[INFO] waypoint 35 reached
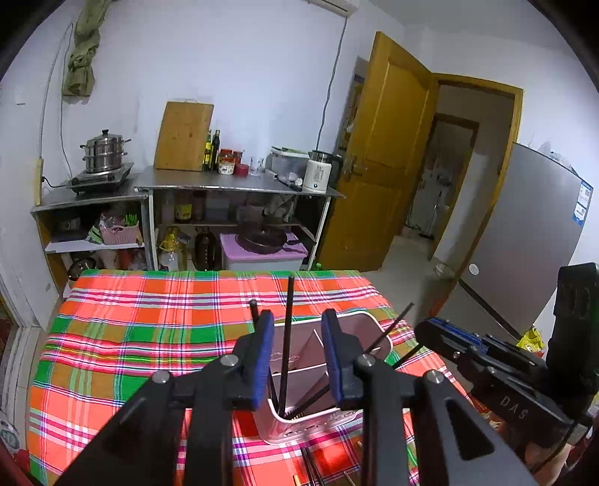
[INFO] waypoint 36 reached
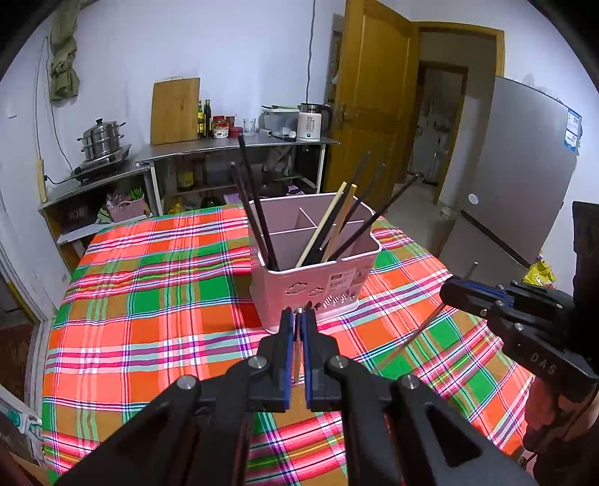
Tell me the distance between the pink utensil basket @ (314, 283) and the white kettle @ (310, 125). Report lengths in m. 1.22
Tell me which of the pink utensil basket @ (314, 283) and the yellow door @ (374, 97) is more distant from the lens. yellow door
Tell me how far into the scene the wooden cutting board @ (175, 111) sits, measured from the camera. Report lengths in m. 1.09
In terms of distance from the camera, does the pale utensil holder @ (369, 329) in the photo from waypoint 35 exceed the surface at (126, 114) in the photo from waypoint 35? Nope.
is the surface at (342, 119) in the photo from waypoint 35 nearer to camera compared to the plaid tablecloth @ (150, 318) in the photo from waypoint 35 Nope.
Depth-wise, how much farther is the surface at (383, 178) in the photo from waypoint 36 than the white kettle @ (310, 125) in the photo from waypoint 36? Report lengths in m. 0.68
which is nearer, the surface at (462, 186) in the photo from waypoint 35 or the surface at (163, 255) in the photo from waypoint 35 surface at (163, 255) in the photo from waypoint 35
